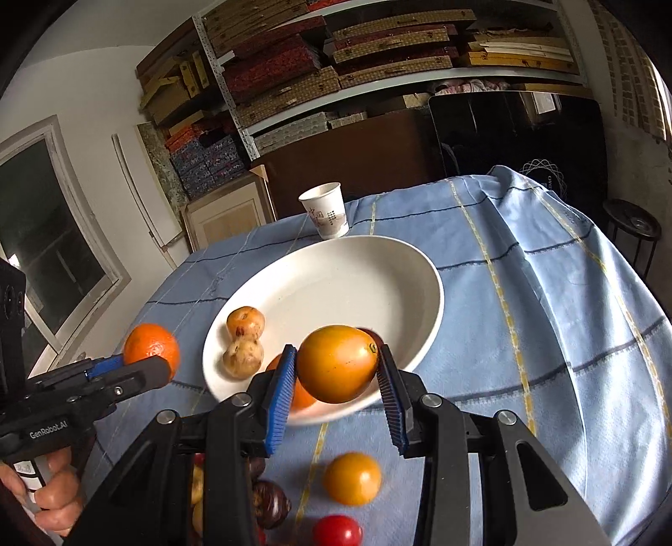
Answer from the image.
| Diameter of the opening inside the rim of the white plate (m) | 0.250 metres |
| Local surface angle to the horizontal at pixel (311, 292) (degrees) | 3° |
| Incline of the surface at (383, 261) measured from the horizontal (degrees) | 39° |
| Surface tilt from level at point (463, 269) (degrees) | 0° |
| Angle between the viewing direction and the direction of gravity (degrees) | 58° |
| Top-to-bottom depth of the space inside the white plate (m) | 0.034 metres |
